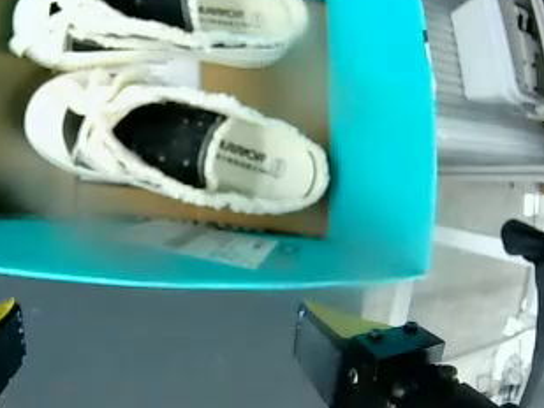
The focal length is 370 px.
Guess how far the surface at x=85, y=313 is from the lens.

32.1 cm.

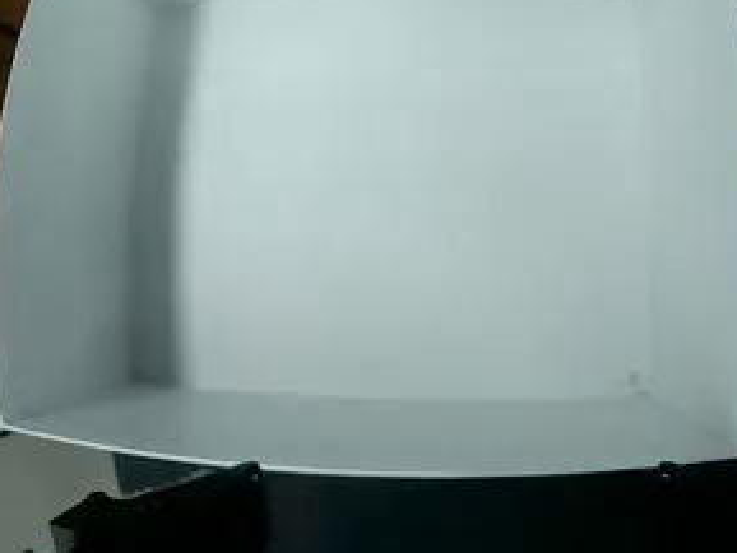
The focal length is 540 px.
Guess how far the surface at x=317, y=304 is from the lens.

35.2 cm.

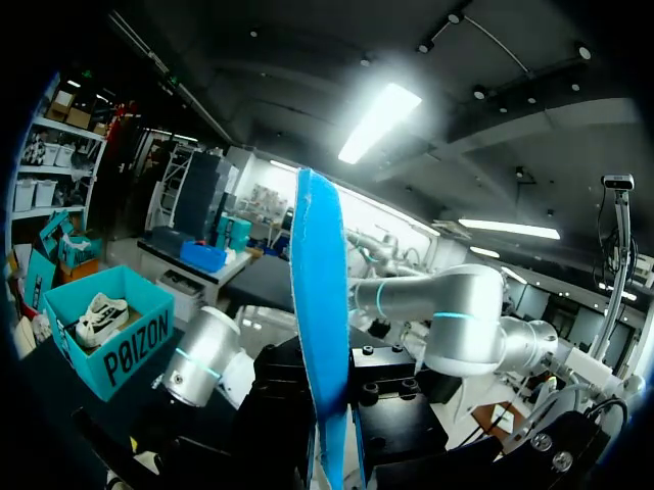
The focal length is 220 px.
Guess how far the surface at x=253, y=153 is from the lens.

454.1 cm.

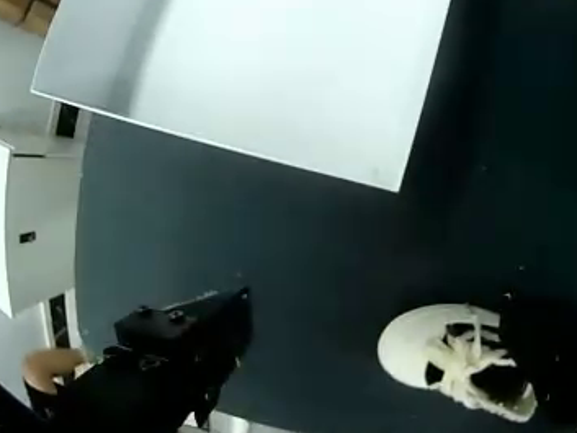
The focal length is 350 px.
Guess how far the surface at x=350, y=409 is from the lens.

40.0 cm.

